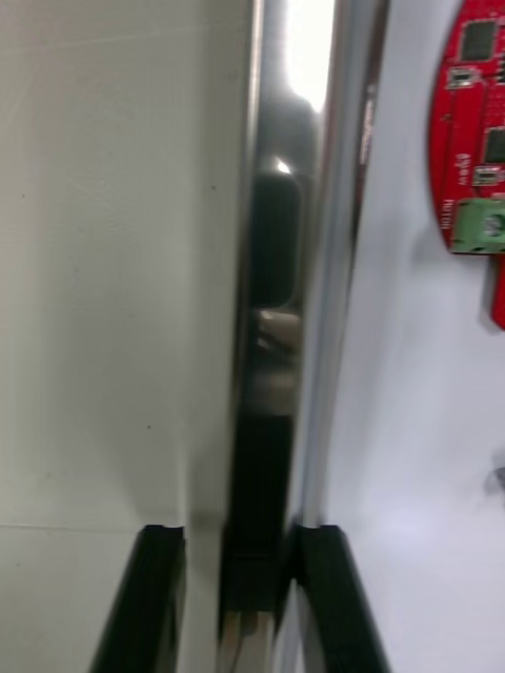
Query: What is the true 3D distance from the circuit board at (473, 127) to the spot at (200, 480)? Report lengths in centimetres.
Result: approximately 10.2 centimetres
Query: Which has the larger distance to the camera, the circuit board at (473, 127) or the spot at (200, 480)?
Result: the spot at (200, 480)
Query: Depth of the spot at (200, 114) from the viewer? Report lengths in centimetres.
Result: approximately 8.6 centimetres
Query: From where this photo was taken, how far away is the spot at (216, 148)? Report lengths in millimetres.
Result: approximately 88 millimetres
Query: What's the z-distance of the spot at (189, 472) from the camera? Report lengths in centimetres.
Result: approximately 10.8 centimetres
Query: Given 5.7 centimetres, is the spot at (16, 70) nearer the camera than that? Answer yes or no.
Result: no
